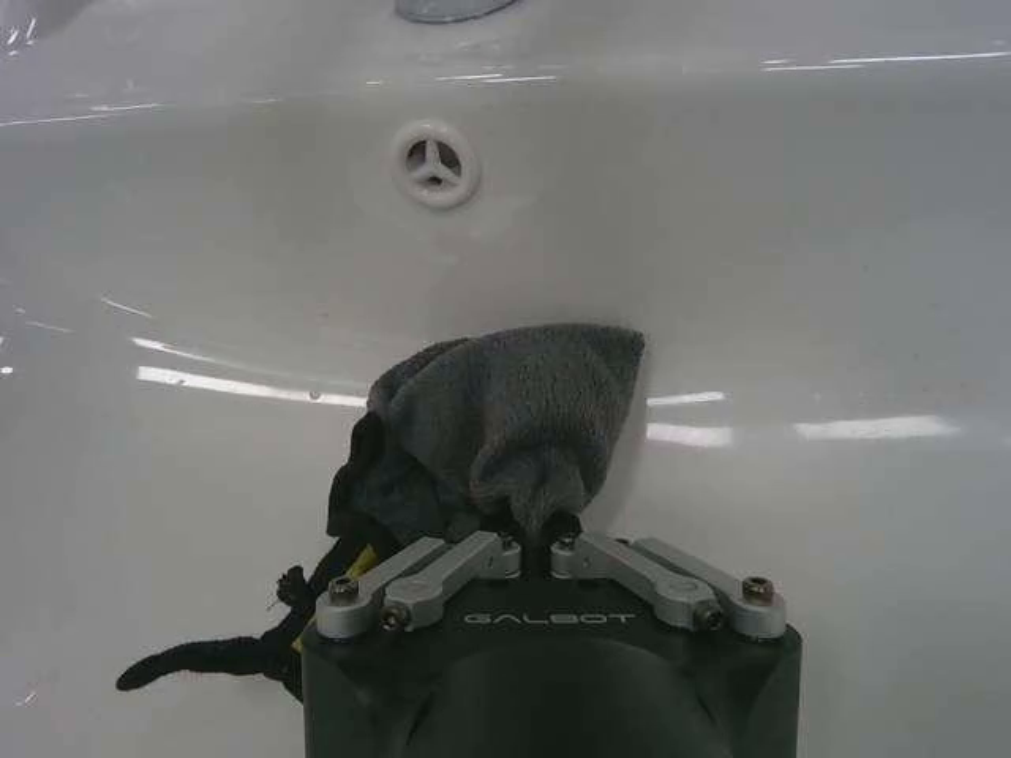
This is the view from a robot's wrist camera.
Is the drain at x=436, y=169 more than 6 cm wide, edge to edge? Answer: No.
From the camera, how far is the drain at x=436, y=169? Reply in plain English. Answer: The range from the camera to the drain at x=436, y=169 is 18.5 cm.
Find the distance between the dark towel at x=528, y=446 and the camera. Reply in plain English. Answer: From the viewpoint of this photo, the dark towel at x=528, y=446 is 17.6 cm away.
